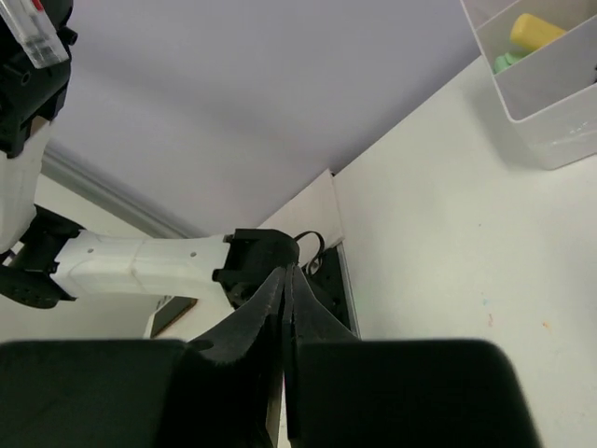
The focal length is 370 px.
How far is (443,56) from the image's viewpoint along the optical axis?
1.733ft

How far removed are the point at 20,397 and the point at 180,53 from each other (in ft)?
1.861

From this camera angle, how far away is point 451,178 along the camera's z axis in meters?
0.420

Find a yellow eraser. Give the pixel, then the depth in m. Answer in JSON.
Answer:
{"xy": [536, 30], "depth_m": 0.298}

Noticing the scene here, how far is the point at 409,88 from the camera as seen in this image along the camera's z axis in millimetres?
557

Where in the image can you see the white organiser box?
(549,103)

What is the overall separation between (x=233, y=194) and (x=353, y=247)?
28.2 centimetres

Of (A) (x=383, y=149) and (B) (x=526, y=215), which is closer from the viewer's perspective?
(B) (x=526, y=215)

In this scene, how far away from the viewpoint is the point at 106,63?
517 millimetres

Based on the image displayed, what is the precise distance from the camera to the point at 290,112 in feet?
1.892

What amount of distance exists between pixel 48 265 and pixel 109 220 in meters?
0.328

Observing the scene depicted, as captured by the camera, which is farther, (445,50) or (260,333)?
(445,50)

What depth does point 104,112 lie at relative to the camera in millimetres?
564

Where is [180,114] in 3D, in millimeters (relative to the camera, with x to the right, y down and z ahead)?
(-187, -175, 571)

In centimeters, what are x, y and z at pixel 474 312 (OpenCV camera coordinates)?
(15.0, 7.3, 31.5)

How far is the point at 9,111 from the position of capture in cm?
22.7

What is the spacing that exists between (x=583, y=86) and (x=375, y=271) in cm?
25.9

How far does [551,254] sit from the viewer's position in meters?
0.293

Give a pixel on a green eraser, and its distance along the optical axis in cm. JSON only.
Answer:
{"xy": [504, 63], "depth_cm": 32.0}

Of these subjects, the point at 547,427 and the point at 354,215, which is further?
the point at 354,215
